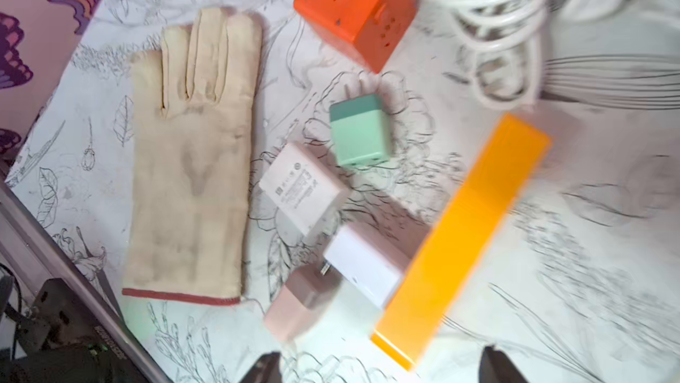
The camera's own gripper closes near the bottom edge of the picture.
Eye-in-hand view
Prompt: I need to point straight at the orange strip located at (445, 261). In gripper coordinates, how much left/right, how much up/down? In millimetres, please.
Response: 37mm to the right, then 53mm down

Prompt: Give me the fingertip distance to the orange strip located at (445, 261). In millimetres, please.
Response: ~125mm

